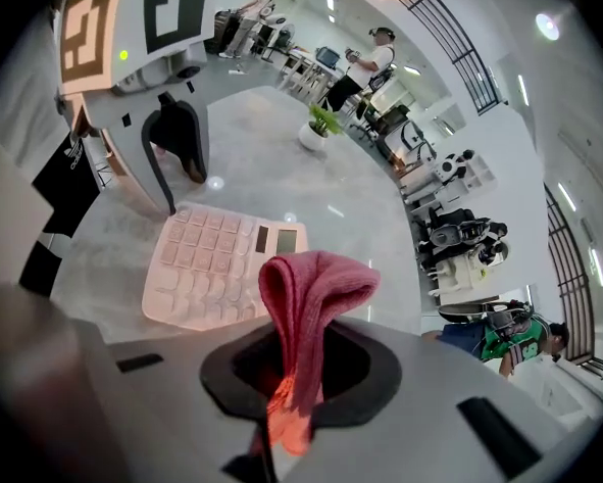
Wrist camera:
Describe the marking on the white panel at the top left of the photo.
Bold black, blocky square pattern
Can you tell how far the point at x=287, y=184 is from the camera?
23.8 centimetres
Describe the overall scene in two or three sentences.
A gripper holds a reddish-pink cloth above a light-coloured table, with a pale pink calculator and a small potted plant on it. Another robotic gripper is visible at the upper left. Behind the table is a bright indoor workspace with people, desks and equipment.
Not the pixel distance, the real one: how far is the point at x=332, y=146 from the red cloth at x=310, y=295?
41.4 centimetres
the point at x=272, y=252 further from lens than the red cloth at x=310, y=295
yes
